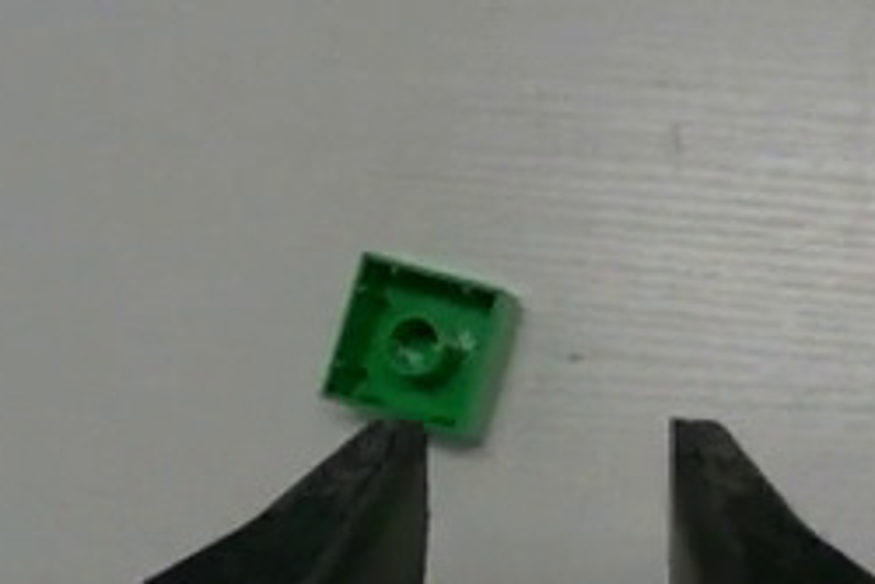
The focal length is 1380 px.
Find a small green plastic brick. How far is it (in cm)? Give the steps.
Pixel: (421, 351)
Endpoints: (345, 324), (502, 371)
Size in the image = √((502 - 345)² + (371 - 324)²) = 164 px
True size ≈ 3.5 cm
Distance = focal length · true size / size in the image = 1380 · 3.5 / 164 = 29.5 cm
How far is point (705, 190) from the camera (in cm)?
30.0
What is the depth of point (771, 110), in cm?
30.1
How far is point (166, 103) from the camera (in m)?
0.321
